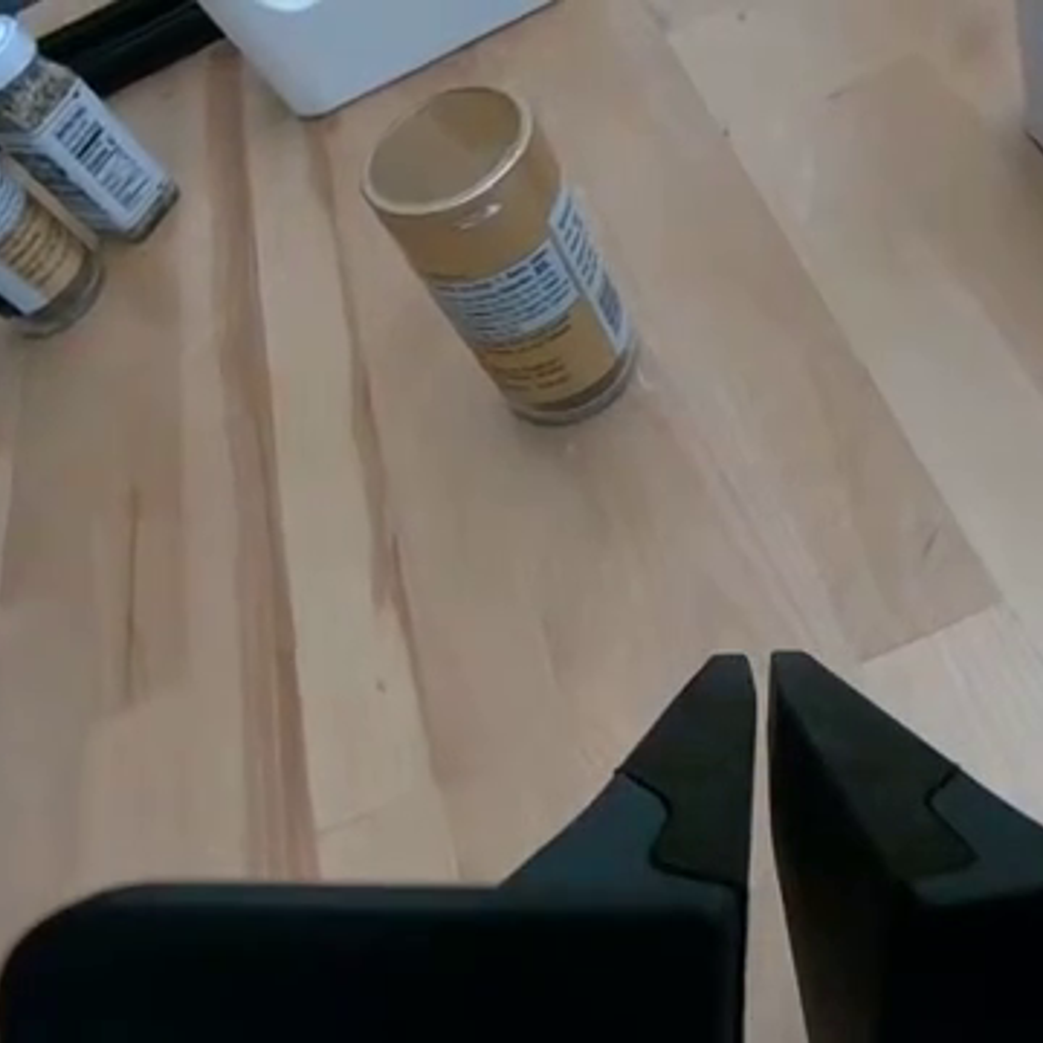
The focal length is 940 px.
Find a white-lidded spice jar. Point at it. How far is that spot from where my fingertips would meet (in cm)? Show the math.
Where the fingertips would meet: at (755, 686), depth ≈ 10.9 cm
White-lidded spice jar: at (44, 117), depth ≈ 45.3 cm
Ahead = object depth − fingertip depth = 45.3 − 10.9 = 34.4 cm
Right of the fingertips ≈ -31.4 cm
Down from the fingertips ≈ -21.9 cm
Straight-line distance = √(ahead² + right² + down²) = √(34.4² + (-31.4)² + (-21.9)²) = 51.5 cm
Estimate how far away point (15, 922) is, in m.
0.324
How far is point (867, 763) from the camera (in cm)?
7.4
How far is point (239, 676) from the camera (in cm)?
34.9
